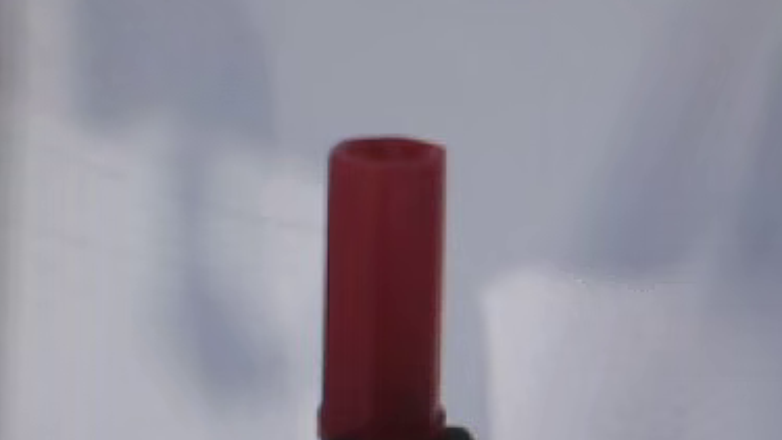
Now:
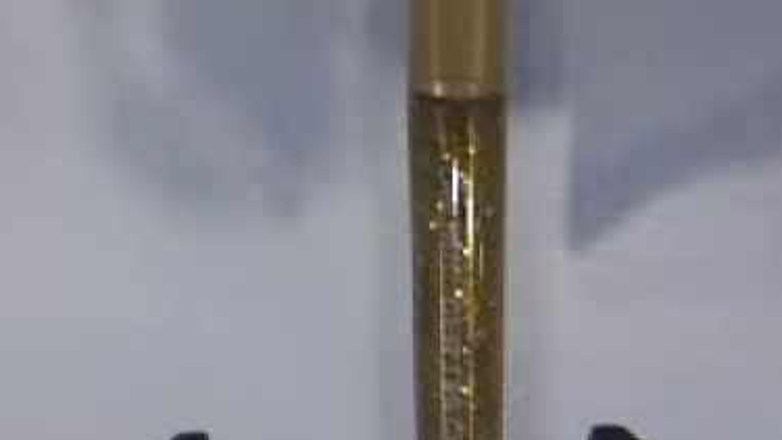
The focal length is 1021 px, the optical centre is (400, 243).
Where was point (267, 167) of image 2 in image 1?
out of view
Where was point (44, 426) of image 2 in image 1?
out of view
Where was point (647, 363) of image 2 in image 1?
[101, 345]
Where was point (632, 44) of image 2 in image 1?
[84, 41]
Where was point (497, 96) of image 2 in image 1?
out of view
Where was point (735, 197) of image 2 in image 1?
[171, 190]
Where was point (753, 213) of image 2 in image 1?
[187, 207]
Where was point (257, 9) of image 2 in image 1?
out of view
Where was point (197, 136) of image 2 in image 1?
out of view
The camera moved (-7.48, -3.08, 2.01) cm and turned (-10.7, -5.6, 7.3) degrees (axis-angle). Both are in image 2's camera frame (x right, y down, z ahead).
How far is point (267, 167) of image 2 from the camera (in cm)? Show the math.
In image 1: out of view, so can't triangulate
Depth by eye ≈ 16.2 cm
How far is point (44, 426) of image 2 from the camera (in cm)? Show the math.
In image 1: out of view, so can't triangulate
Depth by eye ≈ 19.1 cm
